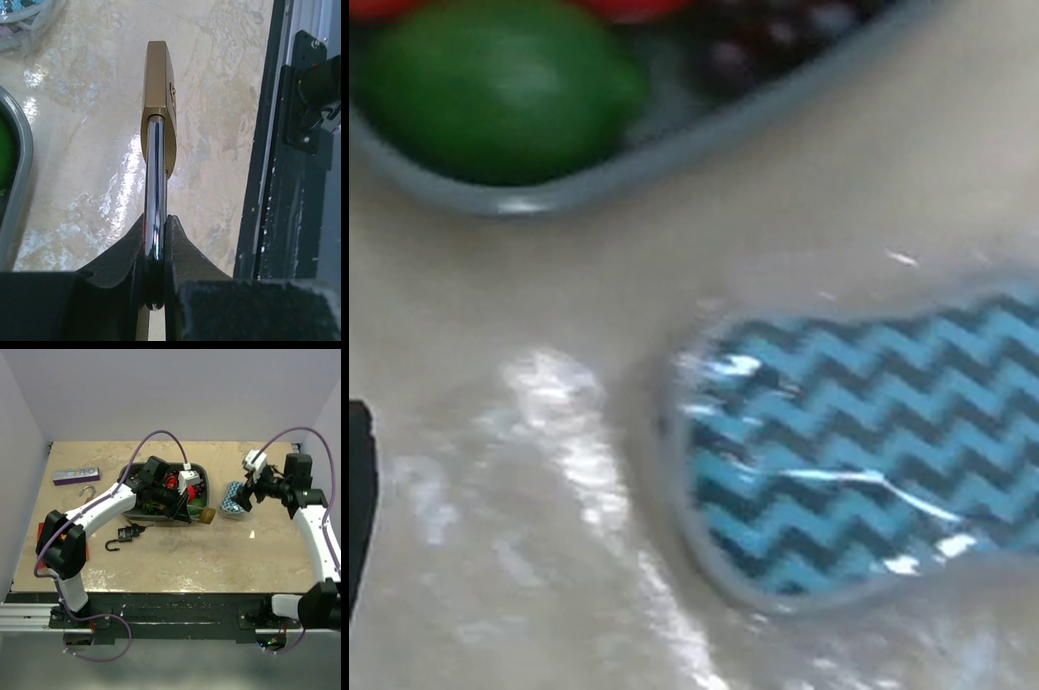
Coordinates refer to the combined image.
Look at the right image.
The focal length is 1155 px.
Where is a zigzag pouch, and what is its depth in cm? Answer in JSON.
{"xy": [888, 431], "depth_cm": 33.9}
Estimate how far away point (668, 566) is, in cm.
37.5
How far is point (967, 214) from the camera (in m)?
0.421
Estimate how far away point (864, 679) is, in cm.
37.8
